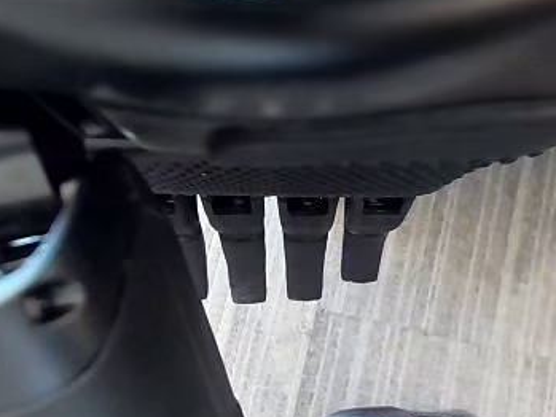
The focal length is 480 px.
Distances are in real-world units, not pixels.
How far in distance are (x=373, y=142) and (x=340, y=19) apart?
2.0 cm

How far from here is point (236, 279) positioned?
15.7 centimetres

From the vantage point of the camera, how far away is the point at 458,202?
584mm

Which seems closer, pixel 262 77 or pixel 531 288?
pixel 262 77

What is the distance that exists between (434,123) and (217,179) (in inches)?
1.64

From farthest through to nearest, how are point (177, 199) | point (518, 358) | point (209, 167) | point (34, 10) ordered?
point (518, 358), point (177, 199), point (209, 167), point (34, 10)

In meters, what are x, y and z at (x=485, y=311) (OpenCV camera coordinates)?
(0.244, 0.122, 0.548)

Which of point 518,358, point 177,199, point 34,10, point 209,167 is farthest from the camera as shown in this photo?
point 518,358

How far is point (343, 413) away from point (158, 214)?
527 mm

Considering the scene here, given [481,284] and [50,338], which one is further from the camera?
[481,284]

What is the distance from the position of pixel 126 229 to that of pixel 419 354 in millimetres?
547

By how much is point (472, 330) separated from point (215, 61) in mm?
571

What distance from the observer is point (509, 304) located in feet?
1.796

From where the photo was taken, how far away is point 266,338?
0.572 meters

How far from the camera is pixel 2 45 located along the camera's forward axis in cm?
4.5

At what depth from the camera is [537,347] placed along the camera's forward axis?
1.746 ft

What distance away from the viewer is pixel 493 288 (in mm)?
553

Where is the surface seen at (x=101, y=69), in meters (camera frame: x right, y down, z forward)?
(-0.016, -0.013, 0.047)

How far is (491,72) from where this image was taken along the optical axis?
0.050 m

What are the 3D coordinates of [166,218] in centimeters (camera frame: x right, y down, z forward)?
(-1.5, 0.2, 6.6)

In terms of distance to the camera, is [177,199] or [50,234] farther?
[177,199]

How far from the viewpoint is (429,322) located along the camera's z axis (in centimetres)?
55.0

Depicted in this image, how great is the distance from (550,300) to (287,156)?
587 mm
